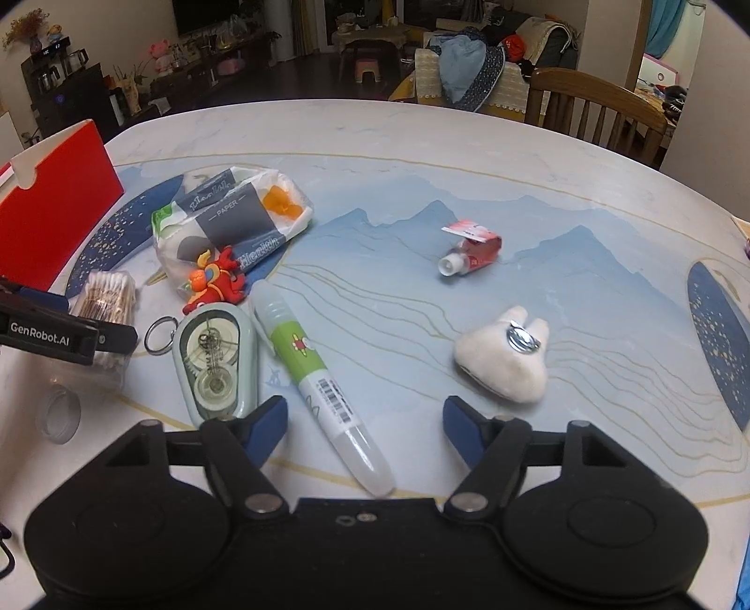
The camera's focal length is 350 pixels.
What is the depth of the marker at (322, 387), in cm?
17.5
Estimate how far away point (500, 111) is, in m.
1.45
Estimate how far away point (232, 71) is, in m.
2.75
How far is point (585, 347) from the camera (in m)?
0.19
